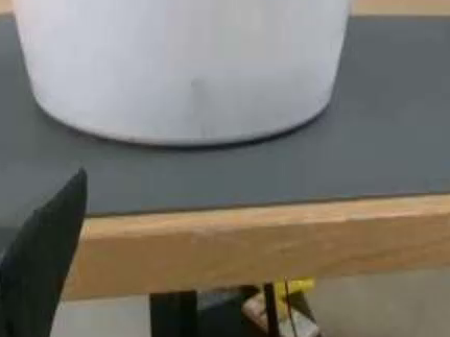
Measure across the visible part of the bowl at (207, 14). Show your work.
Real size ≈ 18.6 cm
Edge pixels: (12, 2), (346, 23)
Size in pixels = √((346 − 12)² + (23 − 2)²) = 335 px
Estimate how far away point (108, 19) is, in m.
0.240
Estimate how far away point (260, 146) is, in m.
0.295
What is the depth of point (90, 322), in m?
1.003
